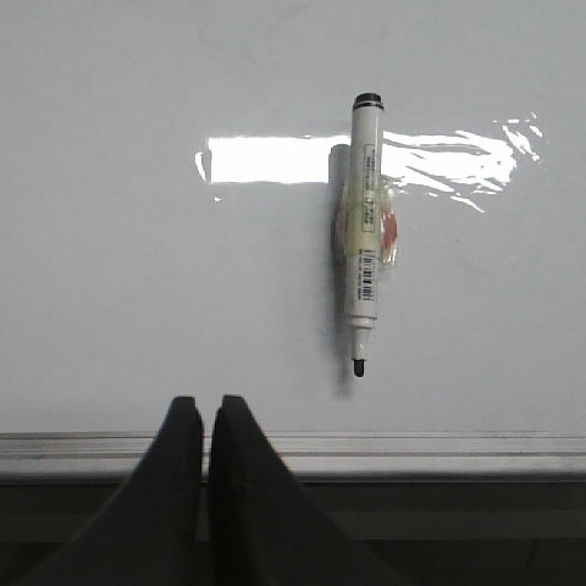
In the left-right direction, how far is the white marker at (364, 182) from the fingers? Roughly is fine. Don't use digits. right eight centimetres
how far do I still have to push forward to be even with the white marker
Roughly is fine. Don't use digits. nineteen centimetres
